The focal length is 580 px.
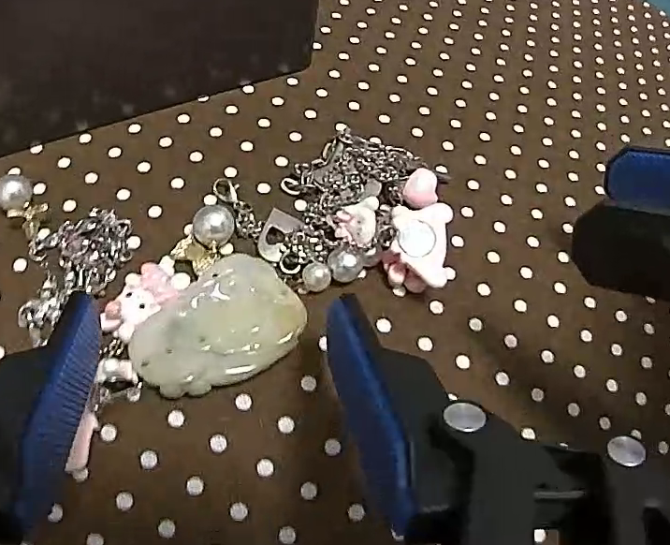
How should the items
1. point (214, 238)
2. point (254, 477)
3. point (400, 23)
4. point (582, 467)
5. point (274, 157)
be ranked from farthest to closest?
point (400, 23) → point (274, 157) → point (214, 238) → point (254, 477) → point (582, 467)

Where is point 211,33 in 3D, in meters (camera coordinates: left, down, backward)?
(0.037, -0.073, -0.163)

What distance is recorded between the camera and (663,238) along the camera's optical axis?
102 mm

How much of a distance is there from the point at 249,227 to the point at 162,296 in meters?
0.034

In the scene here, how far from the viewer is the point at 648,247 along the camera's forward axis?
0.343ft

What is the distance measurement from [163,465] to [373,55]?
0.163 m

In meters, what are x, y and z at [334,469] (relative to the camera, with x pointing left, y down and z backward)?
(-0.002, 0.047, -0.131)

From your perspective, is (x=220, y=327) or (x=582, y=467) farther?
(x=220, y=327)

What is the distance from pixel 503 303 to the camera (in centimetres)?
16.2

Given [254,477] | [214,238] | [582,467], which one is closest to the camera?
[582,467]

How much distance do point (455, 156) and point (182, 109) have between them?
0.306 ft

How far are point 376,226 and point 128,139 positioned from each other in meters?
0.083

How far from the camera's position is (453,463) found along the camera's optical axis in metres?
0.081

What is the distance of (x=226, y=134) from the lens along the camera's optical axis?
0.177 meters

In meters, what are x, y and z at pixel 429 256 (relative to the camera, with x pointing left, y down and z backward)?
(-0.025, -0.004, -0.151)

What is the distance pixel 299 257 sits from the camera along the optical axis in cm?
15.4

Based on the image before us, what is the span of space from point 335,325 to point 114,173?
88 mm

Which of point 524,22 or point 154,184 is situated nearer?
point 154,184

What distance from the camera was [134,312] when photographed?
0.442 feet

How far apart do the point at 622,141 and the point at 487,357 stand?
118 millimetres

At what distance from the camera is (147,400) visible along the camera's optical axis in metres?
0.131

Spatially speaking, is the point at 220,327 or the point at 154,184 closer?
the point at 220,327

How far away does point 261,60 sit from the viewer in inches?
7.25
